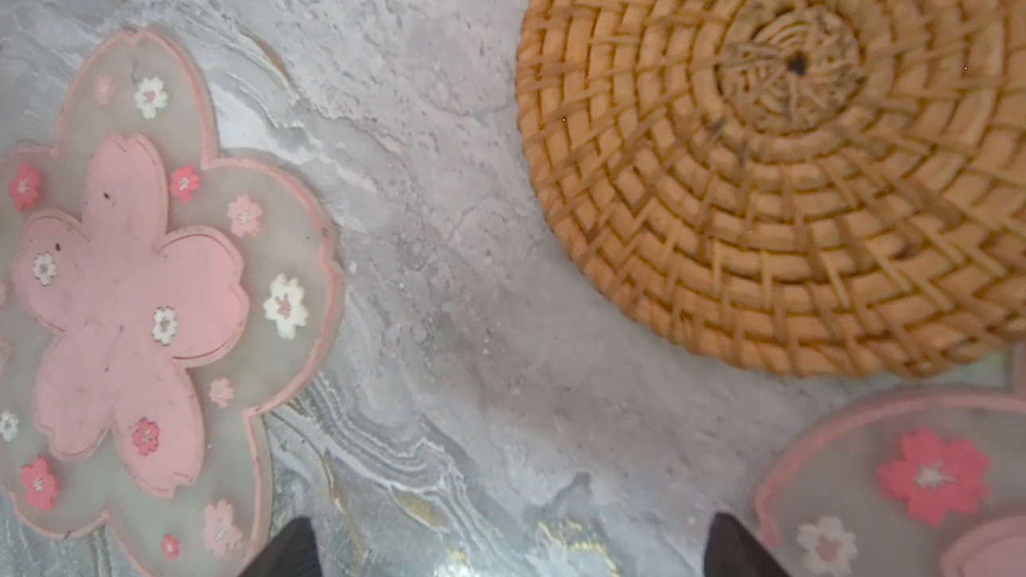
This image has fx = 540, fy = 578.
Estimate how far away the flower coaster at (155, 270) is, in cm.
16.6
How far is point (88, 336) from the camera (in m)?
0.169
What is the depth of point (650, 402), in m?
0.110
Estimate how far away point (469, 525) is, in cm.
12.5
